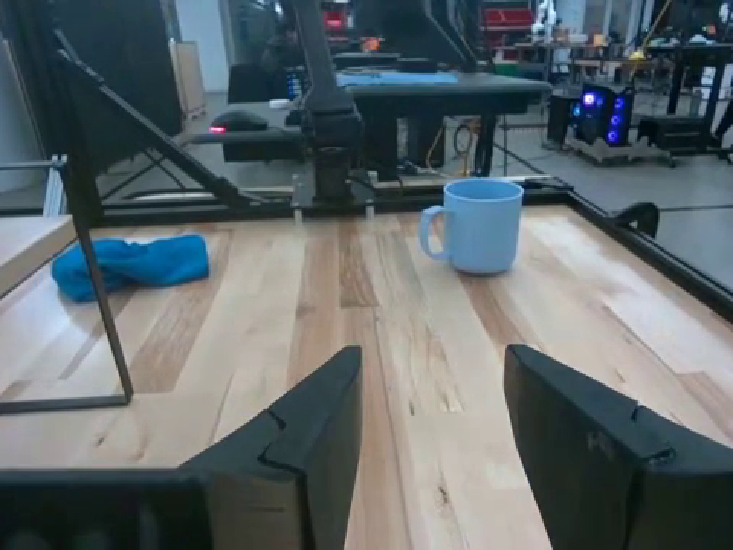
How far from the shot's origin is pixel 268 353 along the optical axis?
43.3 centimetres

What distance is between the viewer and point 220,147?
1.070 meters

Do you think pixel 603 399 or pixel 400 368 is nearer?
pixel 603 399

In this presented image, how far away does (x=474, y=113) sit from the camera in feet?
3.717

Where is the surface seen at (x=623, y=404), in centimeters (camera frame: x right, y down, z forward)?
(3.9, 2.0, 7.3)

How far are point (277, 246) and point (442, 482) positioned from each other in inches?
16.68

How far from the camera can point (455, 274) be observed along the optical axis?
22.14 inches

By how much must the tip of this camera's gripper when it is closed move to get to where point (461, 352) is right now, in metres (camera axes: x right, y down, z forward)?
(0.067, 0.048, 0.315)

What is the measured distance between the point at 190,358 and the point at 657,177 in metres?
4.777

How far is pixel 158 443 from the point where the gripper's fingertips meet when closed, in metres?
0.294

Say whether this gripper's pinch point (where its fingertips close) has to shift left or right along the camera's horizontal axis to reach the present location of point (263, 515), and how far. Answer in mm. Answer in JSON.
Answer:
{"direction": "left", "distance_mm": 25}

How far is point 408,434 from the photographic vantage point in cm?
33.6

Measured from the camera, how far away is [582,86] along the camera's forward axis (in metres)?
4.846

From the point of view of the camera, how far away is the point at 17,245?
0.270 meters

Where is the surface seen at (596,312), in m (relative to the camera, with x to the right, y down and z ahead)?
(0.225, 0.037, 0.473)

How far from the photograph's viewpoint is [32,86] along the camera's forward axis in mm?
657

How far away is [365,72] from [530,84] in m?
0.445

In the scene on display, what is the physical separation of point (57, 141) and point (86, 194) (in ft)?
0.261

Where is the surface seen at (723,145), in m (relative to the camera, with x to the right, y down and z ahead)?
(3.399, -1.230, 4.527)

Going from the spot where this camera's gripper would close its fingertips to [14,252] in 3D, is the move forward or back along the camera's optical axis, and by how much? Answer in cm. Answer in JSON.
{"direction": "forward", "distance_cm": 15.3}

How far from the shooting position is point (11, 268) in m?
0.256

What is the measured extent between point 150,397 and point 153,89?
4965 millimetres

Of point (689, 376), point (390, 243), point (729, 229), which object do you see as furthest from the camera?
point (729, 229)

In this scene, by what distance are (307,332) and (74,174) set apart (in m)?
0.479

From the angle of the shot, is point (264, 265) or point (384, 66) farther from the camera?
point (384, 66)

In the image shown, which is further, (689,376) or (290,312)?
(290,312)

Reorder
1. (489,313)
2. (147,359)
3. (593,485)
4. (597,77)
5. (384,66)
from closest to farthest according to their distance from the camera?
(593,485)
(147,359)
(489,313)
(384,66)
(597,77)
